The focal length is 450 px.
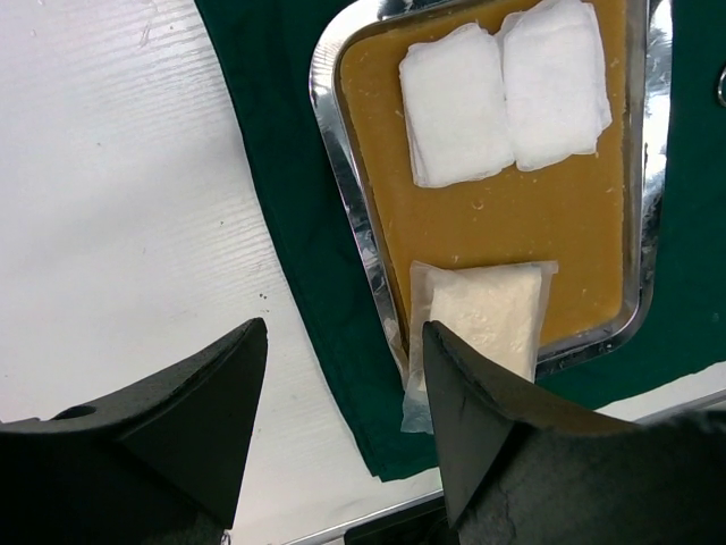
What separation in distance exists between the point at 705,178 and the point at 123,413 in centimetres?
35.1

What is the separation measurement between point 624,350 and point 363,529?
263 mm

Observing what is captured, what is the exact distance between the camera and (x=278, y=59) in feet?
0.695

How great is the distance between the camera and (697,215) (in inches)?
11.74

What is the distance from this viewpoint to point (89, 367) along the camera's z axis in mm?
275

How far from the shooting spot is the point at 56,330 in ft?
0.858

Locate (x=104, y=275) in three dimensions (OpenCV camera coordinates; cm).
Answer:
(-14.6, -0.1, 25.2)

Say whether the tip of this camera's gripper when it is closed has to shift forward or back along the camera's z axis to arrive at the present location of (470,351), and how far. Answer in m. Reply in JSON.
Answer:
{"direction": "back", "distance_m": 0.036}

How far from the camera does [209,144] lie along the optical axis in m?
0.231

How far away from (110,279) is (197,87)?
11.9 cm

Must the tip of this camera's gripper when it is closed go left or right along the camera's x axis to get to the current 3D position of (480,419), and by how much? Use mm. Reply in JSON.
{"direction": "right", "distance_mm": 26}

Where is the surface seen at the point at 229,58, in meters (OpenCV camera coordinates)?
(-0.062, -0.103, 0.209)

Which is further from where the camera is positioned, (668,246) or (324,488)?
(324,488)

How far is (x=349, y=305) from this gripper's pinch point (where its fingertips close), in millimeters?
130

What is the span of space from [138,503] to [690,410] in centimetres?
46.1

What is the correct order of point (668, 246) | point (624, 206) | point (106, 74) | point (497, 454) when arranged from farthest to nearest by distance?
point (668, 246) → point (624, 206) → point (106, 74) → point (497, 454)

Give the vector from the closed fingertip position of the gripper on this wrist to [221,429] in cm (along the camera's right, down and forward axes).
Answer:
(-2.7, 1.8, -4.6)

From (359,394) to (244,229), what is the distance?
0.139 metres

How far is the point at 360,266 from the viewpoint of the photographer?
267 millimetres

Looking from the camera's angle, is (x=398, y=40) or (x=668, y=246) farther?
(x=668, y=246)

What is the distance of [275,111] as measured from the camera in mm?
223

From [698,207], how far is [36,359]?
435 mm

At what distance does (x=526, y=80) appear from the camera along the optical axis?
0.726 ft

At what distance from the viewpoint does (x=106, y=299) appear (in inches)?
10.17

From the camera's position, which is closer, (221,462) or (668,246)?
(221,462)

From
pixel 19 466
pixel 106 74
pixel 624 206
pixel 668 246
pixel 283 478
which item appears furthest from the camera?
pixel 283 478

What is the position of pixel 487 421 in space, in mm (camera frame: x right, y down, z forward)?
(22, 25, 76)
